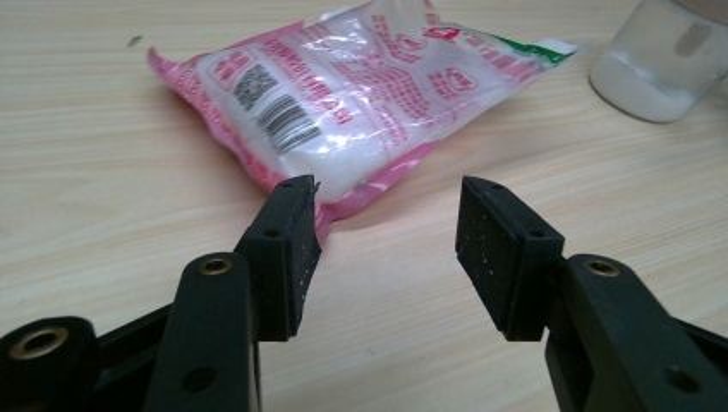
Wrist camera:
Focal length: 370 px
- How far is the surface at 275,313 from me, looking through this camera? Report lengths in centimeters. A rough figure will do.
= 8
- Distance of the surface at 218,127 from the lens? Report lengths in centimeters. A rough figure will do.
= 19
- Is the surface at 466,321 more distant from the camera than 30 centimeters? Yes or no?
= no
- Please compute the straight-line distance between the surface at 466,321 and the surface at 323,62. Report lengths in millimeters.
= 143
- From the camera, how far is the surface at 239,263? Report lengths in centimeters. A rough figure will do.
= 7
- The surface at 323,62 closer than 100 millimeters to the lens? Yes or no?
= no
